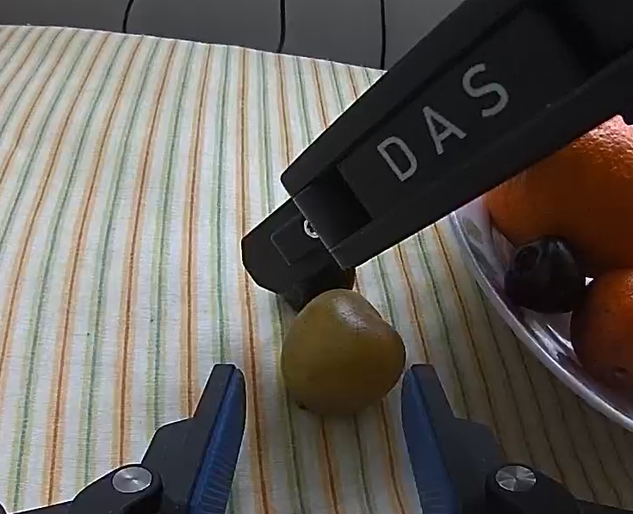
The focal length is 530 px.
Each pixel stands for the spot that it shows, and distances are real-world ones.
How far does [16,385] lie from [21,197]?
74 millimetres

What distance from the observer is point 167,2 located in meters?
0.38

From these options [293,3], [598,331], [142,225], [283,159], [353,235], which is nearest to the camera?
[353,235]

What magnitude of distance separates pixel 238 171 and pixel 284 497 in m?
0.12

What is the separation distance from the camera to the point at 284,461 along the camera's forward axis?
132mm

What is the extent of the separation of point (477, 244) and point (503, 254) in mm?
18

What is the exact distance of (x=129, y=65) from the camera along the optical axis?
0.23m

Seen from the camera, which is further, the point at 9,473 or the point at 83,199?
the point at 83,199

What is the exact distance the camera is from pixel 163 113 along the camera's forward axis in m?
0.21

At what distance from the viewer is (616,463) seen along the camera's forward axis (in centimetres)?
14.9

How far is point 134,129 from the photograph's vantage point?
20.2cm

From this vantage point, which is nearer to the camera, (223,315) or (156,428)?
(156,428)

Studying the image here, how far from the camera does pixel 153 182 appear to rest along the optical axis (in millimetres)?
186

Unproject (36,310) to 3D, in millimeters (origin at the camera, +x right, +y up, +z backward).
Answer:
(-84, -16, -142)

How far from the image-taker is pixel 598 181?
142 millimetres

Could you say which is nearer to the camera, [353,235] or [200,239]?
[353,235]

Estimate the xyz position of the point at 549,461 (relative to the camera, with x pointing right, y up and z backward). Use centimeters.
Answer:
(7.3, -6.5, -14.6)

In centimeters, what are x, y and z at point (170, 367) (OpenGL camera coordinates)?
(-4.1, -3.1, -14.2)

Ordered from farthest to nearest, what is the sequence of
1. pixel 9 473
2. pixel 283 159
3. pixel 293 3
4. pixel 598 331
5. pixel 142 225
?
pixel 293 3, pixel 283 159, pixel 142 225, pixel 598 331, pixel 9 473

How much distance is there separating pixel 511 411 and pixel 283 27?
35.6 centimetres

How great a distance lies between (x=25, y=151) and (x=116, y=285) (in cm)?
7.7

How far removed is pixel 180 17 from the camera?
391mm

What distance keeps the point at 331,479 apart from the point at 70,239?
0.11 m
